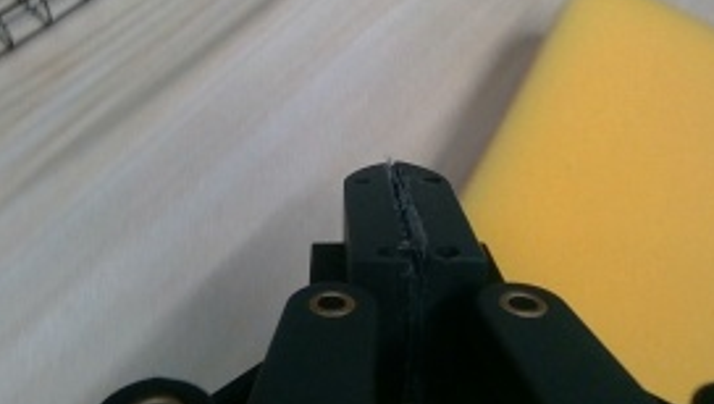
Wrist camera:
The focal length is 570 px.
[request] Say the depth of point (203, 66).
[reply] I'd say 15.7 centimeters.
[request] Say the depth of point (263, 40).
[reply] I'd estimate 16.3 centimeters.
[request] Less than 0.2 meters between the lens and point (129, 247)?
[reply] Yep
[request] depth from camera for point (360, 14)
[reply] I'd estimate 17.1 centimeters.
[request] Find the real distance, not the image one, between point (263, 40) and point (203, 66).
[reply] Looks like 1.9 centimeters.
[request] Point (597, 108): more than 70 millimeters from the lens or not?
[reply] Yep
